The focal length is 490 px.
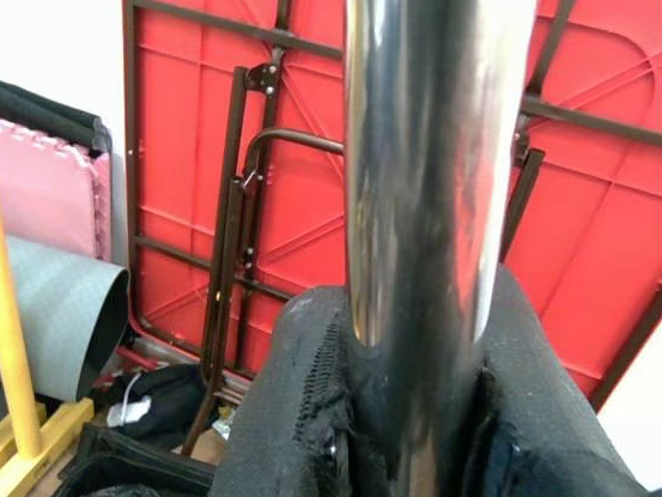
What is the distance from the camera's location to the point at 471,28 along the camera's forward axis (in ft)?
0.18

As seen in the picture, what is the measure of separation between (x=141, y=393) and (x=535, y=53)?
0.97 m

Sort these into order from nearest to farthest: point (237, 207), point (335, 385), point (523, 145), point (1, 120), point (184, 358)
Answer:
point (335, 385)
point (523, 145)
point (237, 207)
point (1, 120)
point (184, 358)

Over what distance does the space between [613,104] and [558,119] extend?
0.204ft

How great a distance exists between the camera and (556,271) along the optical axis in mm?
689

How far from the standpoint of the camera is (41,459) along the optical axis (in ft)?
3.06

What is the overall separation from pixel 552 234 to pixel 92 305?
2.499 ft

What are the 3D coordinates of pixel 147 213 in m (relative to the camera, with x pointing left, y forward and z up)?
(0.341, 0.911, 0.065)

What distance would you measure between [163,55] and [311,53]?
0.26 meters

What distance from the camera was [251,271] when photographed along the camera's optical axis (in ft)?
2.85

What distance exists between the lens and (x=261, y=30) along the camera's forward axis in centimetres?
68.2

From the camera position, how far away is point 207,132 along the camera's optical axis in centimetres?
79.9

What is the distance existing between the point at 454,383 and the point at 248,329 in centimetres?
90.1

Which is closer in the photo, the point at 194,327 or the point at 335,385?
the point at 335,385

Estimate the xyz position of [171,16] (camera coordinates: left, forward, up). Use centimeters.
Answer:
(24.1, 73.3, 35.2)

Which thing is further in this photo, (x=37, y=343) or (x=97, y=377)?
(x=97, y=377)

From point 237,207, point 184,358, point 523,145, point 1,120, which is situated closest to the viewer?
point 523,145

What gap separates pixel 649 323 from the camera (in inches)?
26.42

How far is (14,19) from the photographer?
0.92 meters

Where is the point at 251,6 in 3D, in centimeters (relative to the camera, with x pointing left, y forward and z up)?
(11.1, 67.8, 34.0)

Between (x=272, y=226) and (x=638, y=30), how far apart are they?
571 mm

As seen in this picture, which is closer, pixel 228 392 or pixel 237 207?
pixel 237 207

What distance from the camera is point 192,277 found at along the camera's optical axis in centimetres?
93.6
